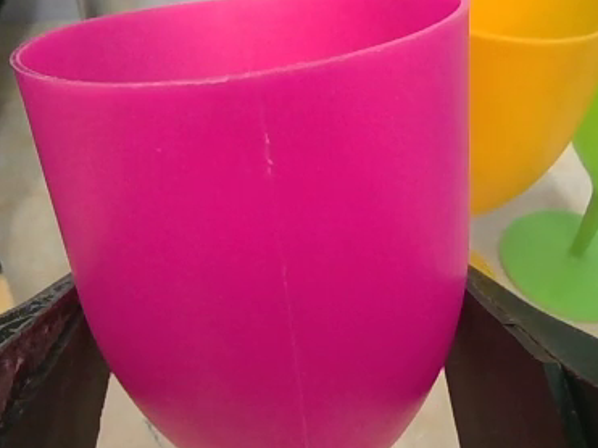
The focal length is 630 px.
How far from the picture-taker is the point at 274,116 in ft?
0.234

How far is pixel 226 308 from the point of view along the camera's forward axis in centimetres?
8.6

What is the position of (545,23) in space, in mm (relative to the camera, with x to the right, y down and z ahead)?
(92, -75, 230)

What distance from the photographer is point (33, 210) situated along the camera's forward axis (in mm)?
355

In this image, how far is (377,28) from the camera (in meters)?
0.132

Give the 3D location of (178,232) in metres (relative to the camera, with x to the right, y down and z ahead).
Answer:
(-0.015, 0.001, 0.081)

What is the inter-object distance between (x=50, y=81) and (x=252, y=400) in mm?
54

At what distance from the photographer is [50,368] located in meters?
0.084

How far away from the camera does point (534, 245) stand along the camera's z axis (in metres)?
0.339

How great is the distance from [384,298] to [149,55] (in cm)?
8.1

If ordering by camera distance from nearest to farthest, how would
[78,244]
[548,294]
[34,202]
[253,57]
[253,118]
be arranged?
1. [253,118]
2. [78,244]
3. [253,57]
4. [548,294]
5. [34,202]

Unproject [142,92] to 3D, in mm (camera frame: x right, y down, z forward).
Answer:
(-18, -15, 70)

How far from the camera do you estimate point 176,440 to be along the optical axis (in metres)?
0.111

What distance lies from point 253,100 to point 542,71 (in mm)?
136

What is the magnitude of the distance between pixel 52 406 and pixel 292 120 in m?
0.042

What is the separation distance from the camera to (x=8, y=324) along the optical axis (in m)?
0.099

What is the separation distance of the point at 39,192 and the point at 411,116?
33.1 centimetres

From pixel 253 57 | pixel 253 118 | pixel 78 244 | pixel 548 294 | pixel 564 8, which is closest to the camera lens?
pixel 253 118

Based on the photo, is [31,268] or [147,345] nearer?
[147,345]

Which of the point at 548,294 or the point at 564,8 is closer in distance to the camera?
the point at 564,8

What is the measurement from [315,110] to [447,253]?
38 millimetres

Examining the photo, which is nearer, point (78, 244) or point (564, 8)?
point (78, 244)

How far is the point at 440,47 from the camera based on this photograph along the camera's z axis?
8.0 centimetres
